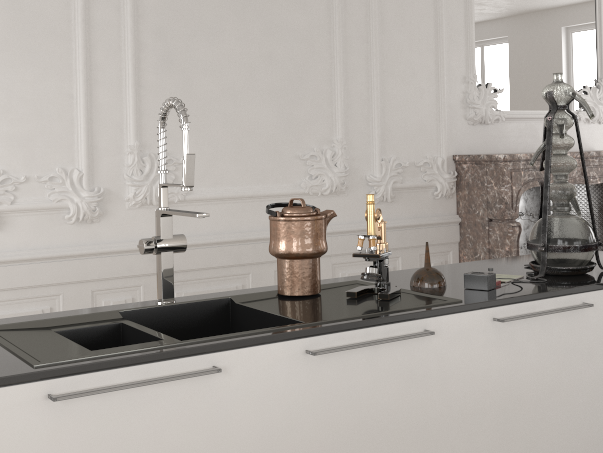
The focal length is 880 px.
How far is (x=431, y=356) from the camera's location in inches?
92.0

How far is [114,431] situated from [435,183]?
4525 mm

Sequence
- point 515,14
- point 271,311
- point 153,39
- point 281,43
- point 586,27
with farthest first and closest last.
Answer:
point 586,27
point 515,14
point 281,43
point 153,39
point 271,311

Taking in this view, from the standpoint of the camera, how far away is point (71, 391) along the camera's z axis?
5.96 feet

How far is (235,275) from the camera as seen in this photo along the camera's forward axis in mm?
5352

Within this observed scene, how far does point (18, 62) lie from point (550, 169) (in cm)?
295

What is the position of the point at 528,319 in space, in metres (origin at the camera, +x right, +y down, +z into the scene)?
(0.64, 0.26, 2.53)

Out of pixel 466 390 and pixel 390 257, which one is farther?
pixel 390 257

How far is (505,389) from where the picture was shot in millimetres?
2491

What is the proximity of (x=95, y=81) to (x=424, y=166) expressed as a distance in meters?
2.40

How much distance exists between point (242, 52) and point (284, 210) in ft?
9.46

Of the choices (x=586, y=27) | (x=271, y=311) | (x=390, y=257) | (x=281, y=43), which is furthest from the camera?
(x=586, y=27)

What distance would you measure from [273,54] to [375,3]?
865 mm

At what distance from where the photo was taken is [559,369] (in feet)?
8.55

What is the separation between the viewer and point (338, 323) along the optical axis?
2.18 metres

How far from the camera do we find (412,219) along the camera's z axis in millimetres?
6058

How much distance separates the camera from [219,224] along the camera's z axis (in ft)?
17.3

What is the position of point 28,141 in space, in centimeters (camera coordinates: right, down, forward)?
(-144, -45, 463)

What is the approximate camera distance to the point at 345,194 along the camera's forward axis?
5.76 metres

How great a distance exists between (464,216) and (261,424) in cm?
438

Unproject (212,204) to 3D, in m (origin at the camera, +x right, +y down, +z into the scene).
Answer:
(-0.53, -0.13, 5.24)

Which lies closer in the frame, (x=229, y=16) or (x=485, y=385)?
(x=485, y=385)

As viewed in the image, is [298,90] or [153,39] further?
[298,90]
